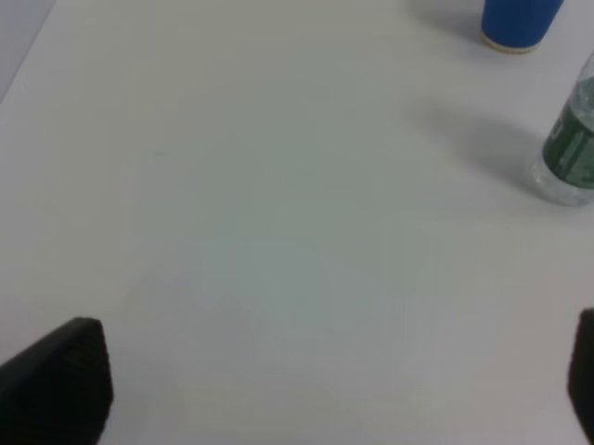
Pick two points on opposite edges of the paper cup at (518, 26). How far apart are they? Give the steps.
True size ≈ 5.8 cm
Edges: (481, 26), (549, 26)
Apparent size = 549 − 481 = 68 px
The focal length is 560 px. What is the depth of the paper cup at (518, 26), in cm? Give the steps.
Distance = focal length × true size ÷ apparent size = 560 × 5.8 ÷ 68 = 47.8 cm
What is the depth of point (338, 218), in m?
0.420
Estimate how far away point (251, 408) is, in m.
0.328
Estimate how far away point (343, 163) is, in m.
0.455
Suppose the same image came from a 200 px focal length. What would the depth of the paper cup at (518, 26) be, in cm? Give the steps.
Distance = focal length × true size ÷ apparent size = 200 × 5.8 ÷ 68 = 17.1 cm
